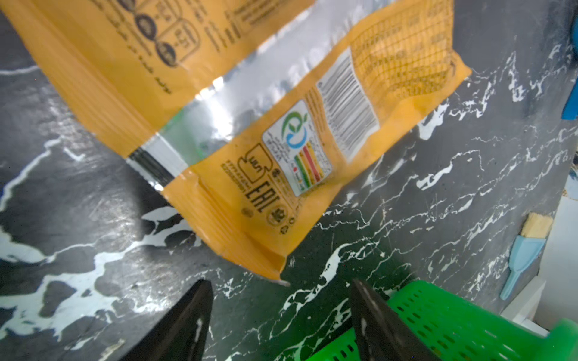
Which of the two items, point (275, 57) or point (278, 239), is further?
point (278, 239)

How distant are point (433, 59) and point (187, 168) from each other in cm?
12.5

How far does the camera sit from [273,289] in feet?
0.458

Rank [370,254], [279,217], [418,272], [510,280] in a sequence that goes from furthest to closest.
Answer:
[510,280] > [418,272] > [370,254] > [279,217]

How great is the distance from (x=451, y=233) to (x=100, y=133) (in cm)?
31.0

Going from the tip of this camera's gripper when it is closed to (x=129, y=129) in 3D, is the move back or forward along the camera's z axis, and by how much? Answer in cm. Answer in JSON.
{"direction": "back", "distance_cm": 2.5}

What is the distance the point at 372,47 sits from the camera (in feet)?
0.320

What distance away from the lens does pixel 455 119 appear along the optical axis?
181 millimetres

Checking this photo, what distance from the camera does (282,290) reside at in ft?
0.470

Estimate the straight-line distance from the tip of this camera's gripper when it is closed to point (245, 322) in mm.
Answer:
64

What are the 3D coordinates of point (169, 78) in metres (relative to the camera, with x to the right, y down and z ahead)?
(-0.034, -0.027, 0.061)

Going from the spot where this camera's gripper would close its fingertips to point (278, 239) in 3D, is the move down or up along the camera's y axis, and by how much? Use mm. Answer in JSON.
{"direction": "up", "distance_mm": 23}

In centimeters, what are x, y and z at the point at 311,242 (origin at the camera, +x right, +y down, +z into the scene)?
(2.0, 4.4, 14.4)

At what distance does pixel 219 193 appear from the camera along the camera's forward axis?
0.081 metres

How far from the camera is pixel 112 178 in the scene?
0.281ft

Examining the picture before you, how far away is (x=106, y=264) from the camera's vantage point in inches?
3.67

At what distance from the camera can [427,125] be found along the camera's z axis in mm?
167

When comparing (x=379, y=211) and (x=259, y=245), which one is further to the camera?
(x=379, y=211)

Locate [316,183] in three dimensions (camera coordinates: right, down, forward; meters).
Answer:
(0.016, 0.003, 0.098)

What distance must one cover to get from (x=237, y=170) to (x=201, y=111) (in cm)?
2.2

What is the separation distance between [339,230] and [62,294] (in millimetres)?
154

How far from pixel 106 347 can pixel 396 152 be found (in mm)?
212

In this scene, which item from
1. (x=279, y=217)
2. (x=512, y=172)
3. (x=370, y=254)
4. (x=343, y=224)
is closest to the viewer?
(x=279, y=217)

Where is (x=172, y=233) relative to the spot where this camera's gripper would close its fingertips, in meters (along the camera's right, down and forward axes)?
(-0.056, -0.023, 0.007)

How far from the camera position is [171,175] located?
8.0 centimetres

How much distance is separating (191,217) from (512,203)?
0.416 m

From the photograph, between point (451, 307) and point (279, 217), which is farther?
point (451, 307)
